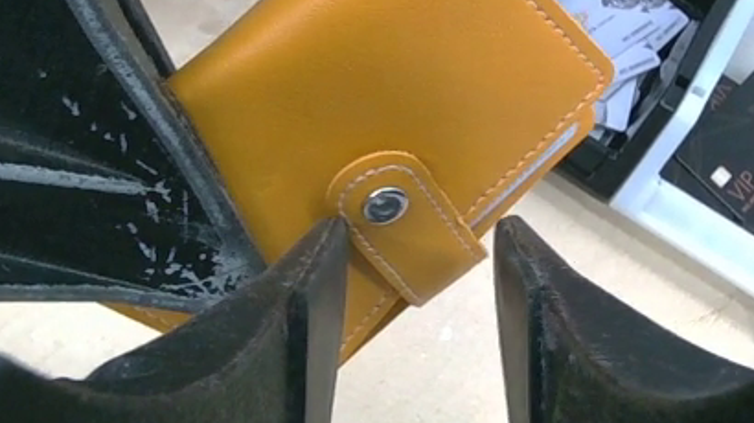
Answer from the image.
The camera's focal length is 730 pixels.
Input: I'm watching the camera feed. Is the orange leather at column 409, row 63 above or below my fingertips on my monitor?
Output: The orange leather at column 409, row 63 appears above the fingertips in the picture.
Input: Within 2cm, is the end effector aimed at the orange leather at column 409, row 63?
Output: No
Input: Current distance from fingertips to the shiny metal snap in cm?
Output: Looks like 1.1cm.
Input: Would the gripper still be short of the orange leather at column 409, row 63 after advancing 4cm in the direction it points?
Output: No
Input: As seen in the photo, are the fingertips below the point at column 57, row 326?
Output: No.
